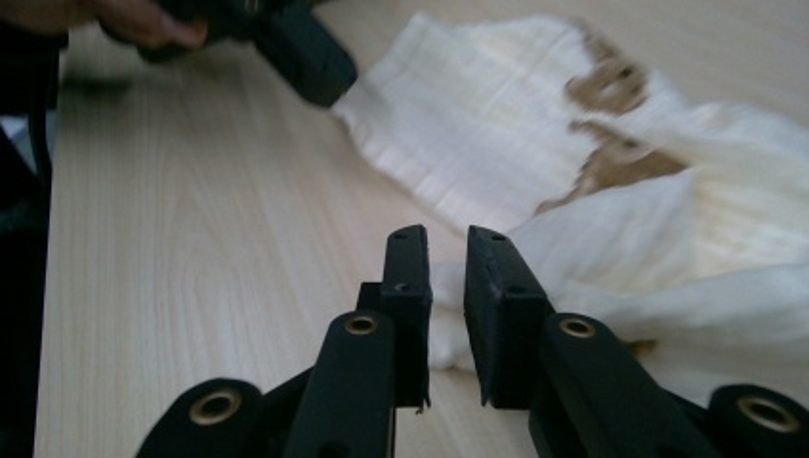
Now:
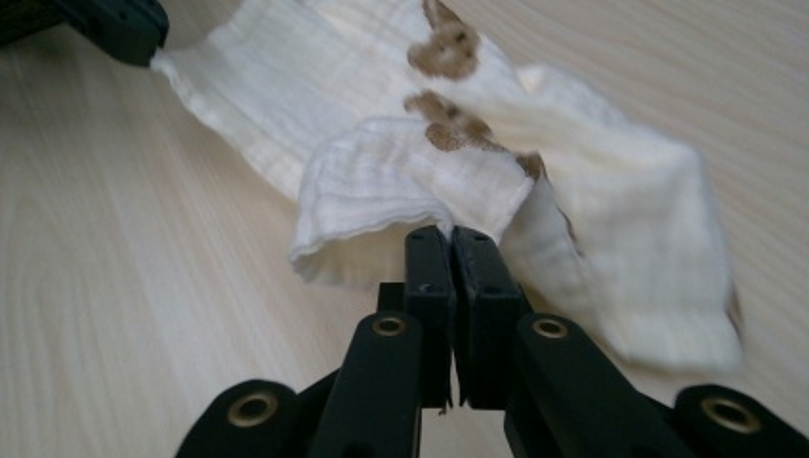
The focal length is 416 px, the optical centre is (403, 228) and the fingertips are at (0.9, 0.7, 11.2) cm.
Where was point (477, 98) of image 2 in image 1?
[645, 131]
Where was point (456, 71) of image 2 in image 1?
[620, 105]
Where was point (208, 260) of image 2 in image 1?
[358, 271]
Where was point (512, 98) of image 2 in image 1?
[687, 132]
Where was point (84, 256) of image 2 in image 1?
[237, 254]
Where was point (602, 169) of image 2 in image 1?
[802, 206]
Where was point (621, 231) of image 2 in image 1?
out of view
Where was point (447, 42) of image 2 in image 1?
[610, 77]
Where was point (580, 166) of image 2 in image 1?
[780, 205]
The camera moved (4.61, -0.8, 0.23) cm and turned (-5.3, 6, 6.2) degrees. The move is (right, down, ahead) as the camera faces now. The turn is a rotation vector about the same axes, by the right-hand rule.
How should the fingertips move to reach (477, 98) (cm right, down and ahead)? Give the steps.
Same point in image 1: (645, 131)
Lens distortion: small
Corrected for the turn = (645, 131) rotated by (5.3, -6, -6.2) degrees = (582, 73)
Disparity in x = 582 - 477 = 105 px
Pixels from centre = 582 - 403 = 179 px
Depth = (focal length × move right - pixels from centre × move ahead) / disparity = (416 × 4.61 - 179 × 0.23) / 105 = (1917.76 - 41.17) / 105 = 1876.59 / 105 = 17.9 cm
Right of the camera = (x - centre x) × depth / focal length = (477 - 403) × 17.9 / 416 = 3.2 cm
Down from the camera = (y - centre y) × depth / focal length = (98 - 228) × 17.9 / 416 = -5.6 cm
From the fingertips = (right, down, depth) - fingertips = (3.2, -5.6, 17.9) - (0.9, 0.7, 11.2) = (2.3, -6.3, 6.7) cm
Between the fingers? no
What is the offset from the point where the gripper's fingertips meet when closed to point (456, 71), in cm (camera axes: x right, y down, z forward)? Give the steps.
Same point in image 1: (620, 105)
Lens distortion: small
Corrected for the turn = (620, 105) rotated by (5.3, -6, -6.2) degrees = (557, 48)
Disparity in x = 557 - 456 = 101 px
Pixels from centre = 557 - 403 = 154 px
Depth = (focal length × move right - pixels from centre × move ahead) / disparity = (416 × 4.61 - 154 × 0.23) / 101 = (1917.76 - 35.42) / 101 = 1882.34 / 101 = 18.6 cm
Right of the camera = (x - centre x) × depth / focal length = (456 - 403) × 18.6 / 416 = 2.4 cm
Down from the camera = (y - centre y) × depth / focal length = (71 - 228) × 18.6 / 416 = -7.0 cm
From the fingertips = (right, down, depth) - fingertips = (2.4, -7.0, 18.6) - (0.9, 0.7, 11.2) = (1.5, -7.7, 7.4) cm
Between the fingers? no
